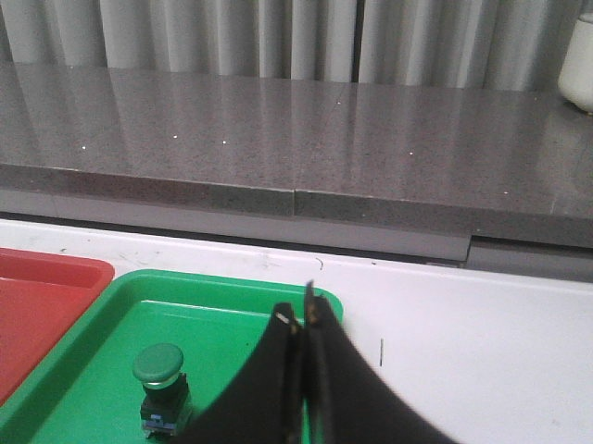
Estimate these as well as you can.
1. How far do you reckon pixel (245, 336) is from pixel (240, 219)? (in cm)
19.1
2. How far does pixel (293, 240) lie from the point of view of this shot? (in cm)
63.2
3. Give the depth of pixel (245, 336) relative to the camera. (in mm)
481
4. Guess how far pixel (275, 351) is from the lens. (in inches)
3.4
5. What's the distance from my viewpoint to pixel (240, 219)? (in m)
0.628
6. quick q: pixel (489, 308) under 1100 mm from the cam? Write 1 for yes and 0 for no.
1
